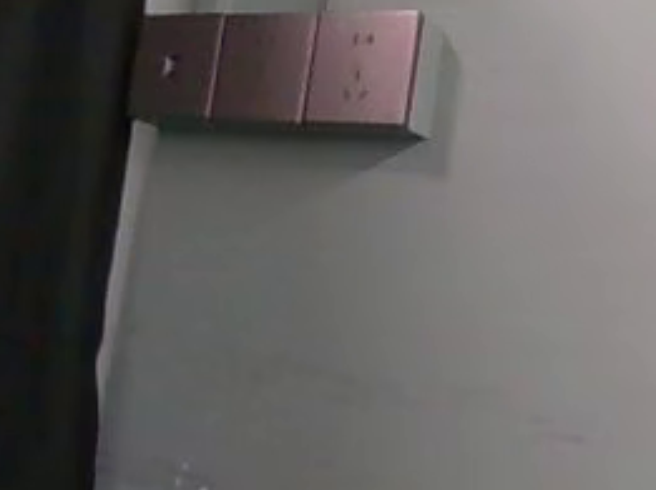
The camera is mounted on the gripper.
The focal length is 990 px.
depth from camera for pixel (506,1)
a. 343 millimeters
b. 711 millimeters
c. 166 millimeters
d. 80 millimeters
b. 711 millimeters

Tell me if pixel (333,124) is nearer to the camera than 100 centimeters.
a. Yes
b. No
a. Yes

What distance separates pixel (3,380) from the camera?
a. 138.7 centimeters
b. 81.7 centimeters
b. 81.7 centimeters

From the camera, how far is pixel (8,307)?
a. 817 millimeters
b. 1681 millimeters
a. 817 millimeters

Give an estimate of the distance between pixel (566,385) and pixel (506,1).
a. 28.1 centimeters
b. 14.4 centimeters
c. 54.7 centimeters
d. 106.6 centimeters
a. 28.1 centimeters

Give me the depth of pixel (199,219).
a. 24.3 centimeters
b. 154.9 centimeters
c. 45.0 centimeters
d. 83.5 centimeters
d. 83.5 centimeters

